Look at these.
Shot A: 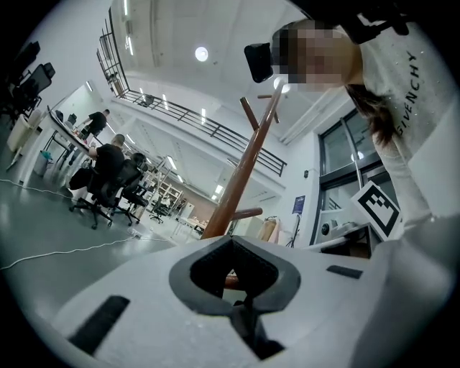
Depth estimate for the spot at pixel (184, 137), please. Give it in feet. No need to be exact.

around 9 ft

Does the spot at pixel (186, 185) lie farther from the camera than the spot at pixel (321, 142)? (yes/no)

yes

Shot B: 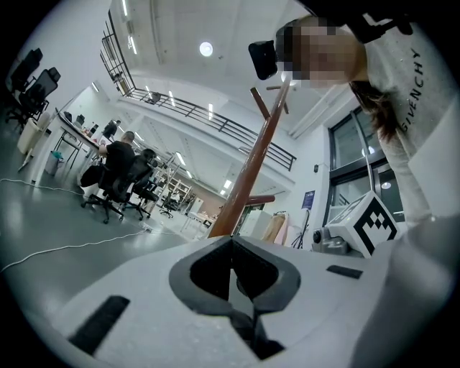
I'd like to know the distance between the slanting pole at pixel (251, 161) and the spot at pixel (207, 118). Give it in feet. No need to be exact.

around 12 ft

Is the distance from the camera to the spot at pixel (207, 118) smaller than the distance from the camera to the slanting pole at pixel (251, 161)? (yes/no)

no

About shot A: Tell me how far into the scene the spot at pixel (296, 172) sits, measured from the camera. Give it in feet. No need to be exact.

around 10 ft

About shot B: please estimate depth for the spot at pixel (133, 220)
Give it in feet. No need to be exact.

around 5 ft

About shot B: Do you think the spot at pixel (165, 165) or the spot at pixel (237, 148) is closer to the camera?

the spot at pixel (165, 165)

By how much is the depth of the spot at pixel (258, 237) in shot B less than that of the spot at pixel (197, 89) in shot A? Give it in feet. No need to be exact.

2 ft

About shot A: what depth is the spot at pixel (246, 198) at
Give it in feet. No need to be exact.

around 15 ft

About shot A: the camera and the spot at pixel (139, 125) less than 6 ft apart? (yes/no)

no

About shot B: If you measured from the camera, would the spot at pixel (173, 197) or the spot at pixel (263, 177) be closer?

the spot at pixel (263, 177)

